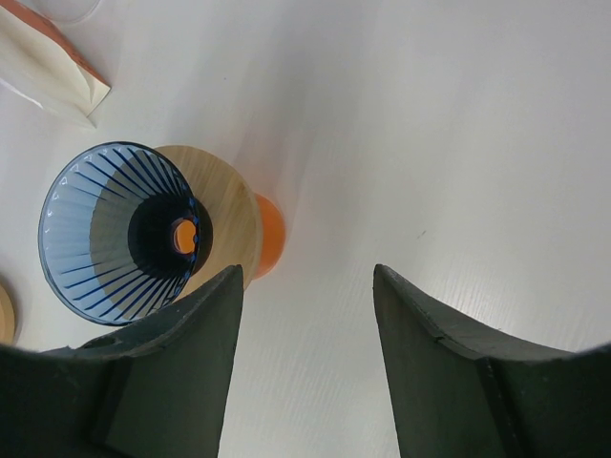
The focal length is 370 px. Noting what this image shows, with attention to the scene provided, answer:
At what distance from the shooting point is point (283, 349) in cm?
36.6

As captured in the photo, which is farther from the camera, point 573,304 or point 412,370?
point 573,304

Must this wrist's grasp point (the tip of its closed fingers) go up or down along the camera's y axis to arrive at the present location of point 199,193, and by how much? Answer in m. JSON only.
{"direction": "up", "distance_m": 0.042}

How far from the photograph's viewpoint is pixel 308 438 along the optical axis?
356 mm

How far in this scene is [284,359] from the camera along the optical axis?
0.365 metres

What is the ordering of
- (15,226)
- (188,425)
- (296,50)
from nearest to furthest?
(188,425)
(296,50)
(15,226)

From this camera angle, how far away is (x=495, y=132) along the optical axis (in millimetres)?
339

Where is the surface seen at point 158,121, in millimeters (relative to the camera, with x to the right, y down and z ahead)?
(-165, -121, 407)

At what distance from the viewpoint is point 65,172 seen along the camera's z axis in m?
0.196

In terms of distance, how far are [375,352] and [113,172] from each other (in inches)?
10.46

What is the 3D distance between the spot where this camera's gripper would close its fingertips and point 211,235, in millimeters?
106

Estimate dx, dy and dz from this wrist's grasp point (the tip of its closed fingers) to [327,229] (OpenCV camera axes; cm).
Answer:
(1.9, -1.9, 21.4)

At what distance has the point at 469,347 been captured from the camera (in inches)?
2.76

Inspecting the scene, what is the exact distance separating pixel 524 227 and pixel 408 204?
0.103m

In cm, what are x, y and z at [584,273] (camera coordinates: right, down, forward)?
(23.7, 3.6, 31.8)

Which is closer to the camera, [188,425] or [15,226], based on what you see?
[188,425]

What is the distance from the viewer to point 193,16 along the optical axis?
406mm

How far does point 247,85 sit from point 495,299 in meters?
0.319

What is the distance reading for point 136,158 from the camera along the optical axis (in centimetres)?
20.1

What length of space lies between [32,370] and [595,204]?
39.5 cm

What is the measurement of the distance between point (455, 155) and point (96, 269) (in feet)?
0.998

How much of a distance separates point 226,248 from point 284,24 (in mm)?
272

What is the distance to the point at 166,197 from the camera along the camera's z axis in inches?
9.69

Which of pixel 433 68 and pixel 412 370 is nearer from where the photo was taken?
pixel 412 370

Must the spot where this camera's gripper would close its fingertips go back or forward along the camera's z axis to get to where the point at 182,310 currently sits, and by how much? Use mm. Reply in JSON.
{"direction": "back", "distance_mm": 52}

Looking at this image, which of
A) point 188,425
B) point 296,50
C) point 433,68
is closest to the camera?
point 188,425

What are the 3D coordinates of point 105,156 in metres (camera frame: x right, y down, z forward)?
(-0.110, -0.040, 0.199)
